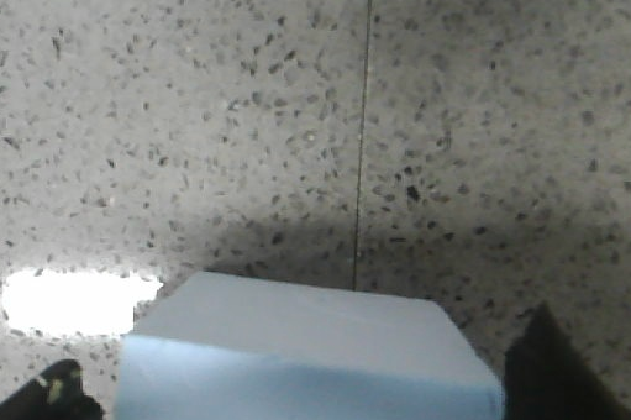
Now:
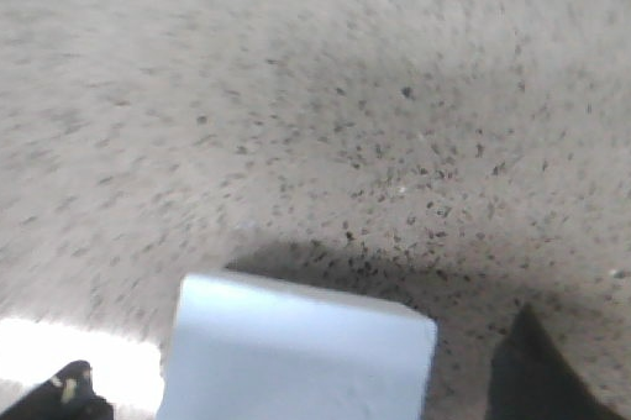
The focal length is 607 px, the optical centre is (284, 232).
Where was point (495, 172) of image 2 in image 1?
out of view
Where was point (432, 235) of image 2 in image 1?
out of view
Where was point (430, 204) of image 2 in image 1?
out of view
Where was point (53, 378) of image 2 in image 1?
on the gripper
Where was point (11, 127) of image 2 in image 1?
out of view
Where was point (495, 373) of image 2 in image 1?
on the gripper
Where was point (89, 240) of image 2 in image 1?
out of view
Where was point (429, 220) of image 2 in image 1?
out of view
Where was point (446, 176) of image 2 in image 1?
out of view
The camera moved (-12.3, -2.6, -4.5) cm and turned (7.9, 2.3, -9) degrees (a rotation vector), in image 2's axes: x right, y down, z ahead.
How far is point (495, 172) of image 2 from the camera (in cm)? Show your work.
Match in image 1: out of view, so can't triangulate
Depth by eye ≈ 19.9 cm
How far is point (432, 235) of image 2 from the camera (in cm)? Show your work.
Match in image 1: out of view, so can't triangulate
Depth by eye ≈ 19.8 cm
